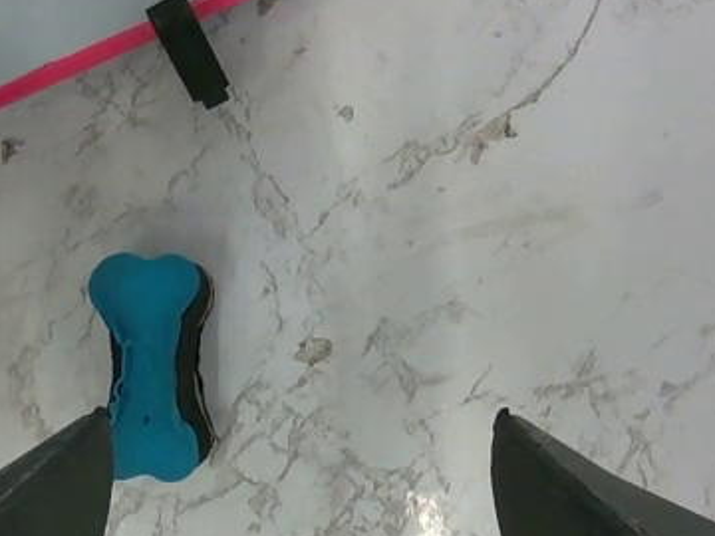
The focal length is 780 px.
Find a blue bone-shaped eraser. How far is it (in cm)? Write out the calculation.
Pixel: (153, 364)
Endpoints: (150, 259), (150, 477)
Span in the image = 477 − 259 = 218 px
Real span ≈ 7.0 cm
Distance = focal length × real span ÷ span in the image = 780 × 7.0 ÷ 218 = 25.0 cm
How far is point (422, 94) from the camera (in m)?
0.268
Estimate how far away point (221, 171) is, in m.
0.270
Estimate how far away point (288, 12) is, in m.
0.270
